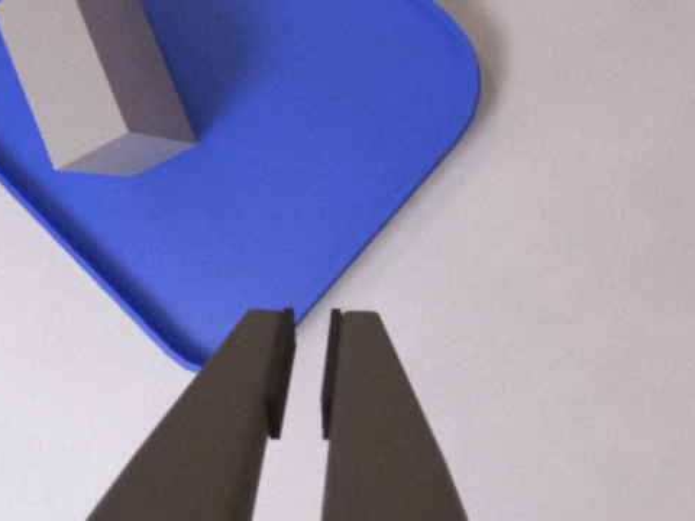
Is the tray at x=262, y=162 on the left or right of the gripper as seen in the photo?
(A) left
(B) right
(A)

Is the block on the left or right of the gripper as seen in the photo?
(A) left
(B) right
(A)

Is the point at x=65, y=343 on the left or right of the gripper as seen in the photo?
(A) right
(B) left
(B)

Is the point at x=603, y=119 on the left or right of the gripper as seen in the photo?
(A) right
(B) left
(A)

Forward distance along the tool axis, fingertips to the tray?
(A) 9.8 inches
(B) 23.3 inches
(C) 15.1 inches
(A)

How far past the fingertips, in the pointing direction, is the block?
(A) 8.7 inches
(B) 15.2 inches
(A)

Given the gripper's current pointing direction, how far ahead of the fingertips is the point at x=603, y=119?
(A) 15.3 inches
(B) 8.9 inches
(B)

